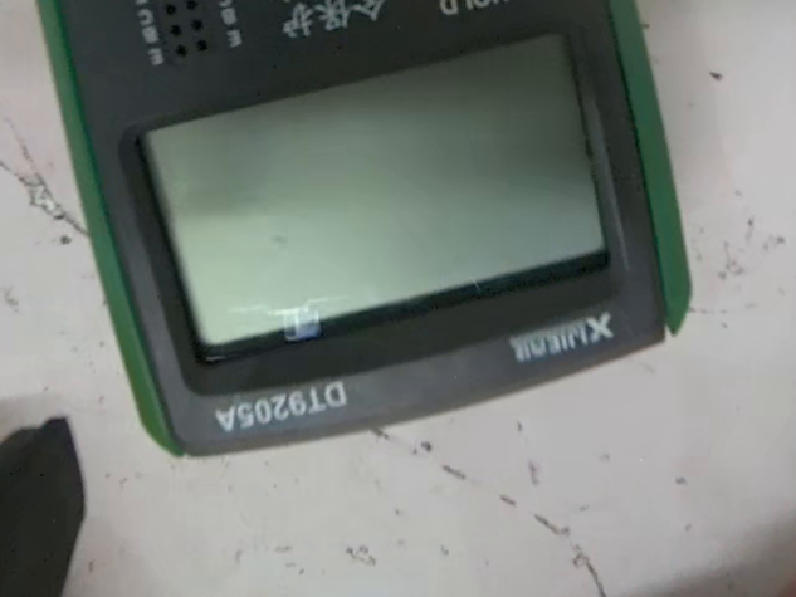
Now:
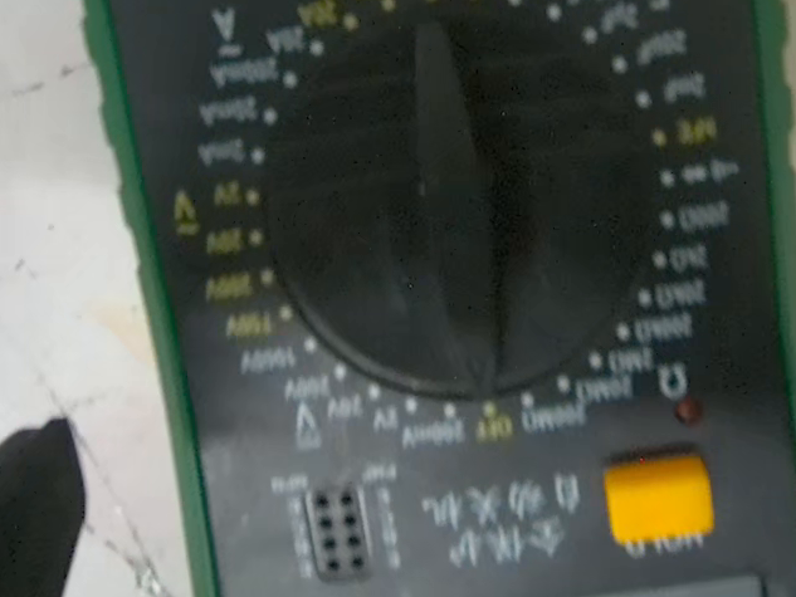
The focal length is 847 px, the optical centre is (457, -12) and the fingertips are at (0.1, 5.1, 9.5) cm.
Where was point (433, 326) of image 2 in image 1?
out of view
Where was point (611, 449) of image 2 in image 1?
out of view
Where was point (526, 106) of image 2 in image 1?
out of view
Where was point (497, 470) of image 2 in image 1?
out of view
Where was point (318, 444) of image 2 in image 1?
out of view
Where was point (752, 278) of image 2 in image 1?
out of view
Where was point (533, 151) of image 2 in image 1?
out of view
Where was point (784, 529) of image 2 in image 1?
out of view
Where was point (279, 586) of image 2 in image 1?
[133, 78]
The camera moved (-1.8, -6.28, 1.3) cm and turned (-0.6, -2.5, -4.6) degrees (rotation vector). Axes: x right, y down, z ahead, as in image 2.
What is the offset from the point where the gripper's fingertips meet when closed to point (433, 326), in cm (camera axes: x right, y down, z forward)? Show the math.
Same point in image 1: out of view, so can't triangulate
Depth ≈ 9.9 cm
Right of the camera ≈ -0.3 cm
Down from the camera ≈ 3.7 cm
Offset = (right, down, depth) - fingertips = (-0.3, 3.7, 9.9) - (0.1, 5.1, 9.5) = (-0.4, -1.4, 0.4) cm
If I closed now, would that point be between the fingertips? maybe
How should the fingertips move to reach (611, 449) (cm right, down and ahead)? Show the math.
Same point in image 1: out of view, so can't triangulate
Depth ≈ 10.2 cm
Right of the camera ≈ 1.9 cm
Down from the camera ≈ 5.2 cm
Offset = (right, down, depth) - fingertips = (1.9, 5.2, 10.2) - (0.1, 5.1, 9.5) = (1.8, 0.1, 0.7) cm
If I closed now, would that point be between the fingertips? maybe
